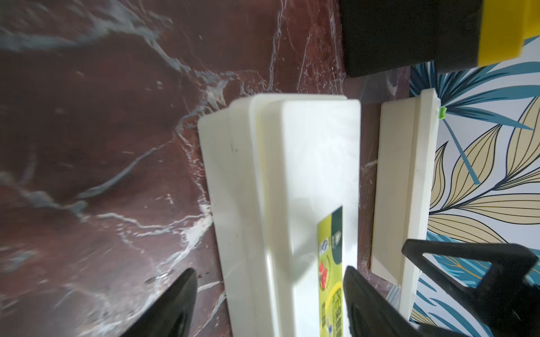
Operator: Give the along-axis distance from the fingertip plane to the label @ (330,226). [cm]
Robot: Around 2.4 centimeters to go.
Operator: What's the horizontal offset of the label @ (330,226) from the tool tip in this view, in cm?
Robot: Around 3.7 centimeters to the right.
